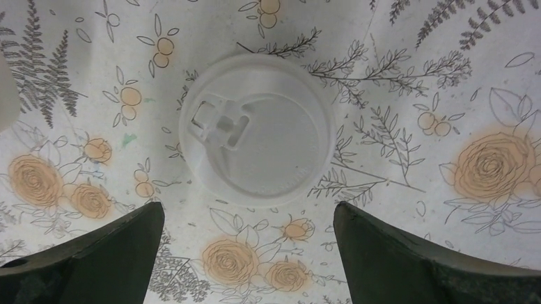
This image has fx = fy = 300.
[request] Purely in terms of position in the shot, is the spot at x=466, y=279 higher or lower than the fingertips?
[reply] lower
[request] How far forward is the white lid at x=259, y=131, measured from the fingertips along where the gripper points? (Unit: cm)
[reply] 4.7
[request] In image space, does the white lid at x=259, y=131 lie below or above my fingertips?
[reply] above
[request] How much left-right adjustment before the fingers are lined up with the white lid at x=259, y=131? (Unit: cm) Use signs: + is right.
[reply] 0.7
